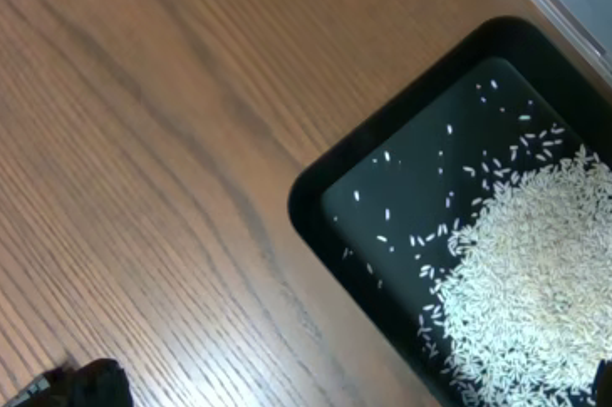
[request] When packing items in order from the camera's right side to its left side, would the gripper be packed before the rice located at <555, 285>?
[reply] No
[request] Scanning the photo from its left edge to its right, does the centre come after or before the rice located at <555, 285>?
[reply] Before
